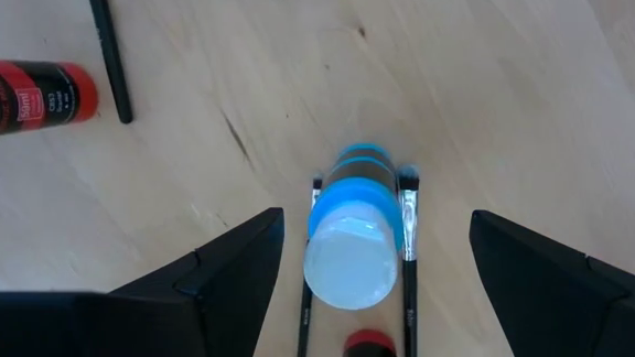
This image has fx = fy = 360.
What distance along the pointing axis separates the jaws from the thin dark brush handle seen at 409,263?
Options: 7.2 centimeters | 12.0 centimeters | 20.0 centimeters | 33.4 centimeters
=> 7.2 centimeters
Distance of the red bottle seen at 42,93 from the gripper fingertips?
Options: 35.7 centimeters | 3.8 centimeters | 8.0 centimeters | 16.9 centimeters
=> 16.9 centimeters
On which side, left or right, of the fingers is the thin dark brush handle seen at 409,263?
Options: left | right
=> right
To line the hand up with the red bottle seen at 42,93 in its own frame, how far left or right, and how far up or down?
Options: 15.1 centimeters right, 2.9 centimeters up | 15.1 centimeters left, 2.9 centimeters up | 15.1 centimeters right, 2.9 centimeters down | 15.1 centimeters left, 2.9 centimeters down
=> 15.1 centimeters left, 2.9 centimeters up
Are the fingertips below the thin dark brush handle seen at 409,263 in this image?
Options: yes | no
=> no
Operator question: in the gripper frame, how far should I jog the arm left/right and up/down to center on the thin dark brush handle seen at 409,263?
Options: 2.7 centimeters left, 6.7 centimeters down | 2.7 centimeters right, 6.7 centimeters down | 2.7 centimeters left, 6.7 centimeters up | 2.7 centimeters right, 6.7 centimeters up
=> 2.7 centimeters right, 6.7 centimeters down
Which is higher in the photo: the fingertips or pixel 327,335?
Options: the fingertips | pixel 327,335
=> the fingertips
